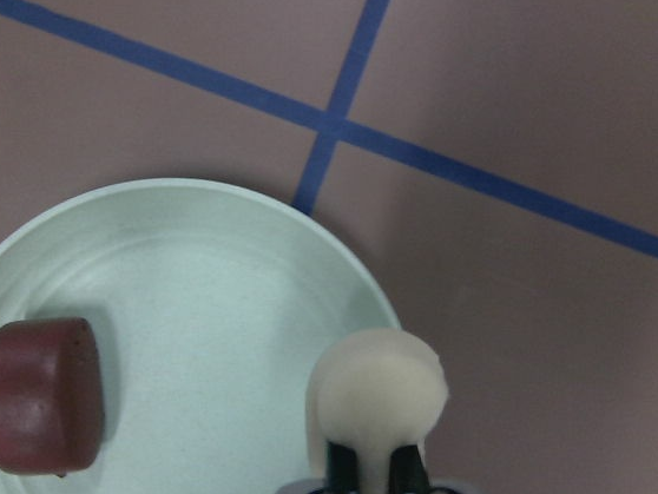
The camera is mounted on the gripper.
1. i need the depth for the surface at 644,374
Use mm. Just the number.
256
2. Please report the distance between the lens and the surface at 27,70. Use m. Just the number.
0.236
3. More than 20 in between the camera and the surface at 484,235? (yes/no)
no
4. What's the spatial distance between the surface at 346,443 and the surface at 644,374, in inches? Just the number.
7.2
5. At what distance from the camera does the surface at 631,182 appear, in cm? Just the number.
25.5
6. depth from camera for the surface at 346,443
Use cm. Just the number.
14.3
